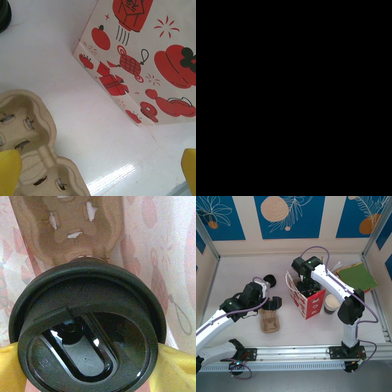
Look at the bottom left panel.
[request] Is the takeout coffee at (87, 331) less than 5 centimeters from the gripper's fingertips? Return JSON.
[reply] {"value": true}
